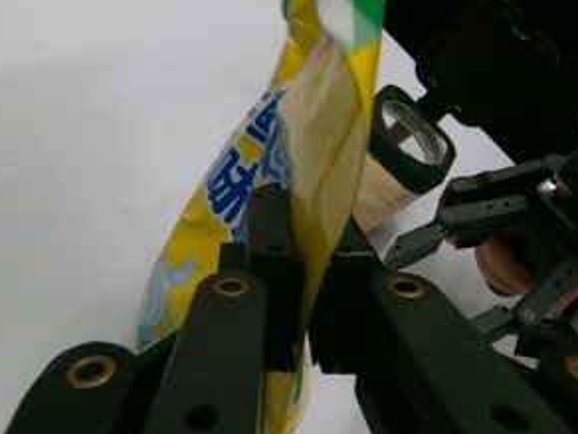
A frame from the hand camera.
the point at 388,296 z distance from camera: 2.9 in
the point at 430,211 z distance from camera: 16.9 in
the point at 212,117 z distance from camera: 12.7 in
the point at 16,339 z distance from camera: 7.2 in
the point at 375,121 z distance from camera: 11.4 in
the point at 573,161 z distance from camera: 8.9 in
